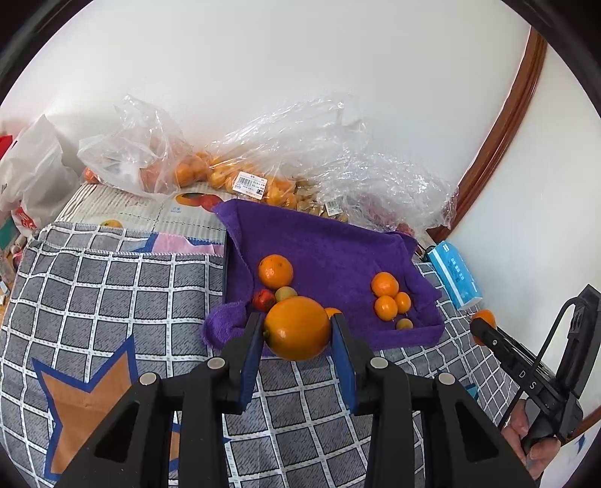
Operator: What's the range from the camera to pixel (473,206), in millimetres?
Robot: 579 mm
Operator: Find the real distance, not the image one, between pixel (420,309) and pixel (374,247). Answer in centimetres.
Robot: 14.6 cm
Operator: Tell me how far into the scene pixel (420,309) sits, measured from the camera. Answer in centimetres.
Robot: 34.0 cm
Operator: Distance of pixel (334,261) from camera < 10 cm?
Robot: no
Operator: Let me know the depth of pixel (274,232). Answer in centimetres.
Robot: 33.9 cm
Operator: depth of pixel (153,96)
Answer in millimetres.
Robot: 287 mm
